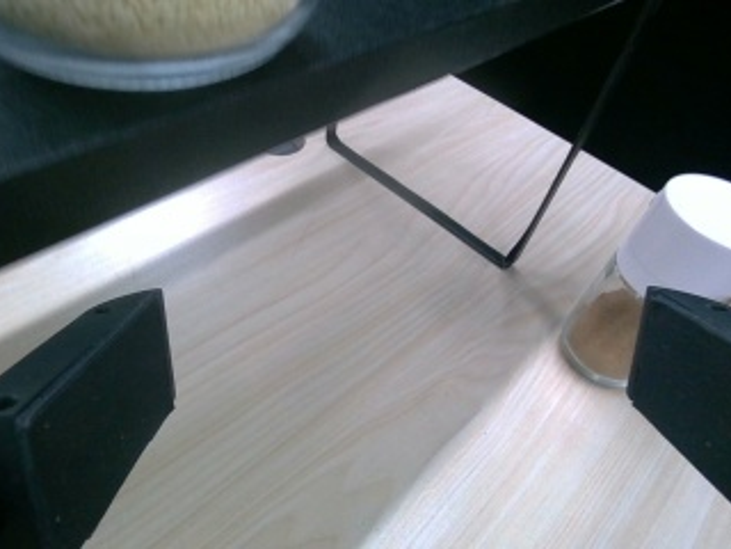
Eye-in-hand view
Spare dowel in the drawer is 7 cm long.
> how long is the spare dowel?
7 cm
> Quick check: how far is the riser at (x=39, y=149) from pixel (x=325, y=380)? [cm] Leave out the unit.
22
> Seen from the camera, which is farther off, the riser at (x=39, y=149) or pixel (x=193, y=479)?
pixel (x=193, y=479)
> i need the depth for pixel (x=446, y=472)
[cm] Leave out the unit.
25
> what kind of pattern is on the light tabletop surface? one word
woodgrain
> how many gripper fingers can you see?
two
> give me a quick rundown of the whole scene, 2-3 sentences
A light wood-look surface sits under a dark raised shelf with a thin black metal leg. On the right there's a clear jar with a white cap and brown powder inside, and a clear container of tan grains sits on the shelf at the top left. Two black gripper fingers show at the left and right edges.
